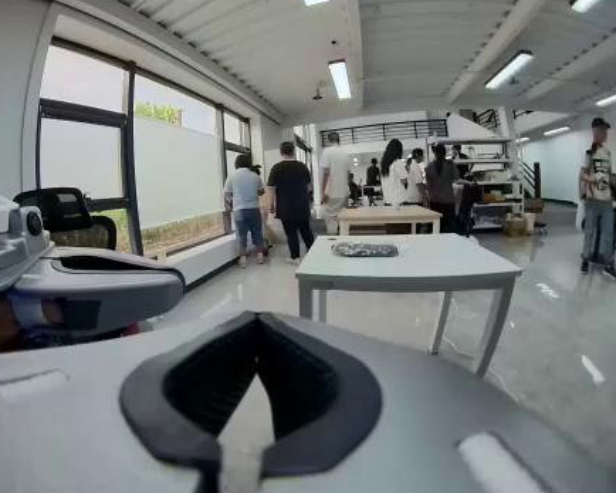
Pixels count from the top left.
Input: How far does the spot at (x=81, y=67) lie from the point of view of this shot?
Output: 79.3 cm.
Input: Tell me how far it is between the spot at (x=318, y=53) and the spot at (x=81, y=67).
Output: 287.0 cm.
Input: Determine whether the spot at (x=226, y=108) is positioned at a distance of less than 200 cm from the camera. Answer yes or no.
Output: No.
